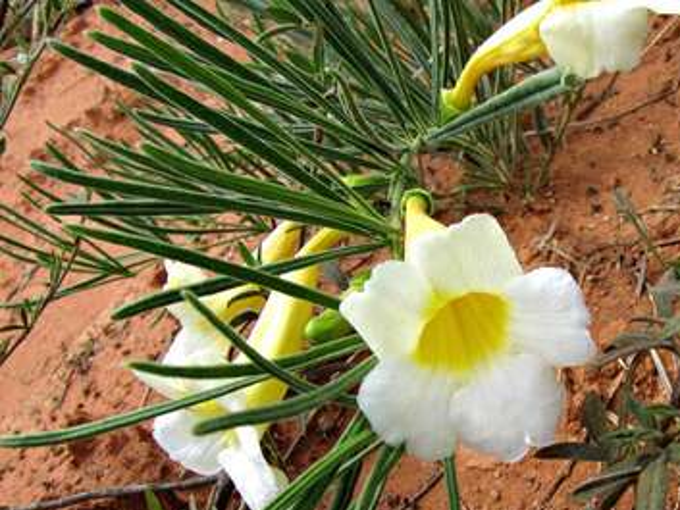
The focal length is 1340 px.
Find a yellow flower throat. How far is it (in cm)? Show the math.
Location: (465, 333)
Opposite edges: (418, 362), (507, 305)
Span in pixels = √((507 - 418)² + (362 - 305)²) = 106 px
Real span ≈ 2.1 cm
Depth = focal length × real span / span in pixels = 1340 × 2.1 / 106 = 26.5 cm
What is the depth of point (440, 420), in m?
0.246
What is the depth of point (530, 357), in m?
0.252
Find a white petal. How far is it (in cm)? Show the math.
Location: (509, 408)
Opposite edges: (459, 437), (557, 382)
Span in pixels = √((557 - 459)² + (437 - 382)²) = 112 px
Real span ≈ 2.1 cm
Depth = focal length × real span / span in pixels = 1340 × 2.1 / 112 = 25.1 cm
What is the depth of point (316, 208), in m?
0.285
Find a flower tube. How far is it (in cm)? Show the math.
Location: (262, 393)
Opposite edges: (201, 472), (322, 229)
Span in pixels = √((322 - 201)² + (472 - 229)²) = 271 px
Real span ≈ 5.5 cm
Depth = focal length × real span / span in pixels = 1340 × 5.5 / 271 = 27.2 cm
